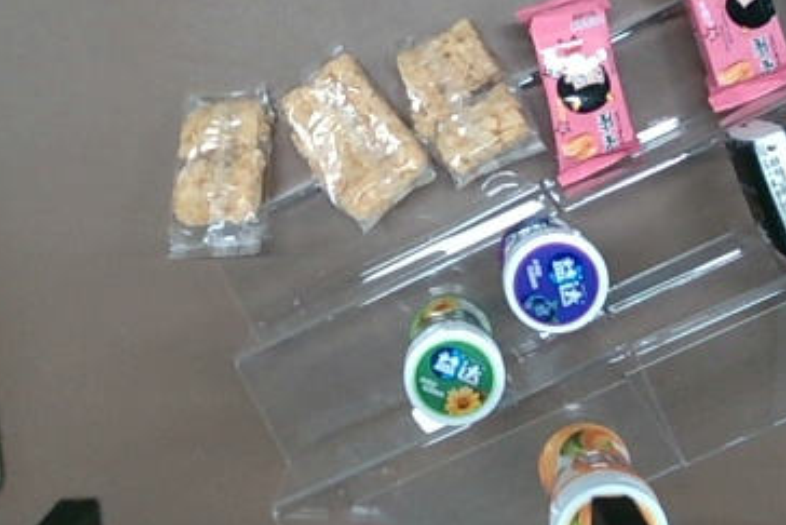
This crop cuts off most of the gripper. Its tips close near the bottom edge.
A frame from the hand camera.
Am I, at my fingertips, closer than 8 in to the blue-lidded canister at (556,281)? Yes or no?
No
